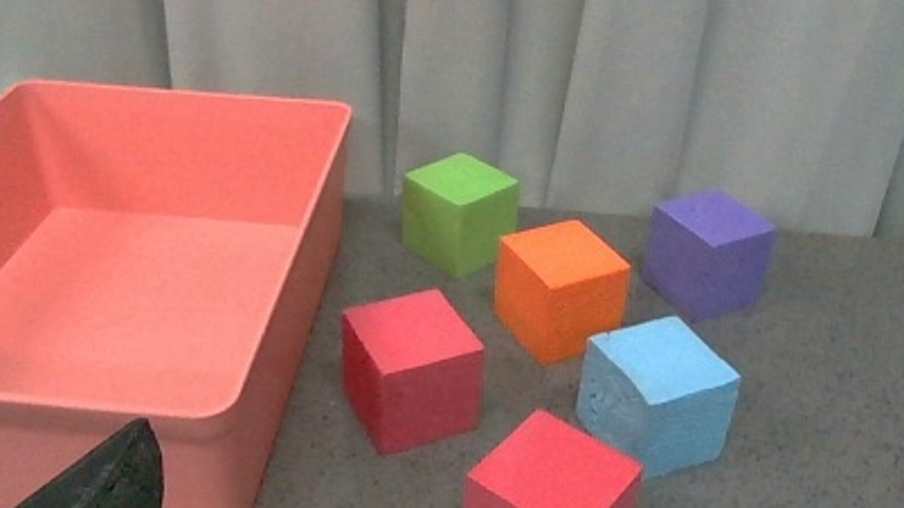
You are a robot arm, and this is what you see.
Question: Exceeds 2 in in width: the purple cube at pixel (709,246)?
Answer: yes

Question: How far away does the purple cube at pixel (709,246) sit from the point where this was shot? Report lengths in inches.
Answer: 22.8 in

